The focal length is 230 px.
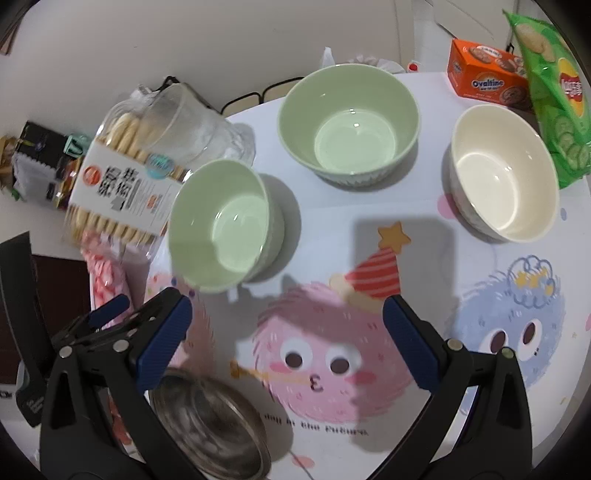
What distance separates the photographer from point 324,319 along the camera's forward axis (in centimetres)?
19.4

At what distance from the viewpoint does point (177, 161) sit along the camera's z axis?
20.0 cm

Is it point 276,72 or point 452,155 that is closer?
point 452,155

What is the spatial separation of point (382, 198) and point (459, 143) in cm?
9.1

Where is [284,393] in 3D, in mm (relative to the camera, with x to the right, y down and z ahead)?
(-2, 169, 195)

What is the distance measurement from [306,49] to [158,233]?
0.808m

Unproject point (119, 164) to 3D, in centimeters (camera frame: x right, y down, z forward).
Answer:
(-19.9, -8.1, 21.0)

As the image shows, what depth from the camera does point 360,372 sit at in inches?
6.75

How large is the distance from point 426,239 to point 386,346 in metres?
0.100

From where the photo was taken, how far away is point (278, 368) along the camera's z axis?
0.665 feet

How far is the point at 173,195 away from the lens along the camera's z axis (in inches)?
10.93

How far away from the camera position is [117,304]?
17.7 cm

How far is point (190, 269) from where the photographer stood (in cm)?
20.1

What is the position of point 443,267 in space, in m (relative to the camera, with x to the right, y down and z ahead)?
(0.136, 0.030, 0.160)

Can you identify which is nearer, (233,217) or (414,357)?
(414,357)

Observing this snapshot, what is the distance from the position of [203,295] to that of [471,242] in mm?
289

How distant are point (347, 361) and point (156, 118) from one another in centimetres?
30.6

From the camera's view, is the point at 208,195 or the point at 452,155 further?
the point at 208,195

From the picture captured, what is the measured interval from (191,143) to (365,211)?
0.170 m

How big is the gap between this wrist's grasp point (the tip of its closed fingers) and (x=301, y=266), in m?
0.083

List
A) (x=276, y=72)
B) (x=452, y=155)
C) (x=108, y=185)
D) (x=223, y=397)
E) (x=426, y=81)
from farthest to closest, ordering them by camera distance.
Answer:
1. (x=276, y=72)
2. (x=108, y=185)
3. (x=426, y=81)
4. (x=223, y=397)
5. (x=452, y=155)

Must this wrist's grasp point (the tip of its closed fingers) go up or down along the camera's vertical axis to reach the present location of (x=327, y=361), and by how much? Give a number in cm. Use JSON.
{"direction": "down", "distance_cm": 8.5}

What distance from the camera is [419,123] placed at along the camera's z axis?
0.128 m

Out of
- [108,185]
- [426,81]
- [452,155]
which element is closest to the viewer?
[452,155]

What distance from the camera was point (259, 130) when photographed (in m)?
0.258

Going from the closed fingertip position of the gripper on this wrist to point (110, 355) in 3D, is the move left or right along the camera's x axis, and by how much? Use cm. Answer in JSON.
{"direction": "left", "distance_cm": 6.2}

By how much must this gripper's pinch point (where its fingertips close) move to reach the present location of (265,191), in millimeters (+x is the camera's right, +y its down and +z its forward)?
(-17, -67, 39)
